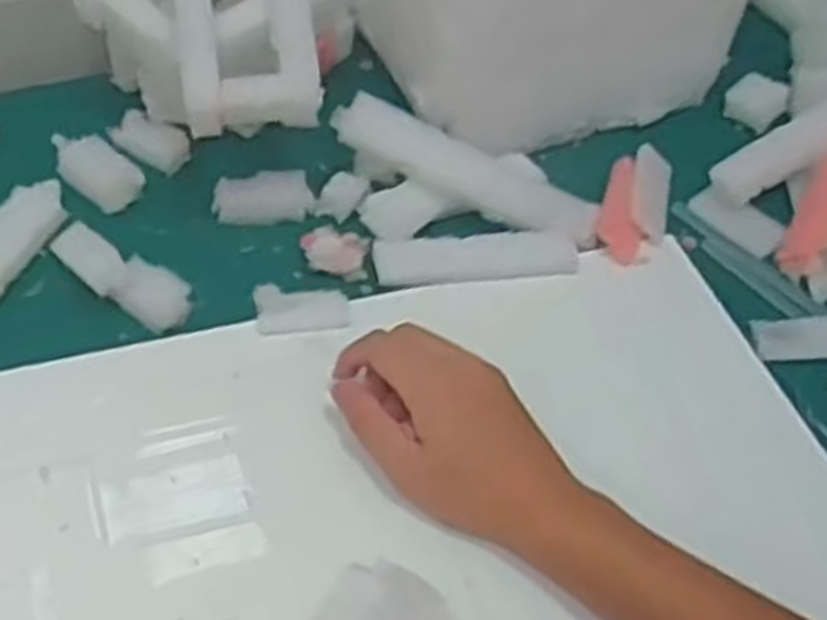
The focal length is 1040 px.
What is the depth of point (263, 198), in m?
0.669
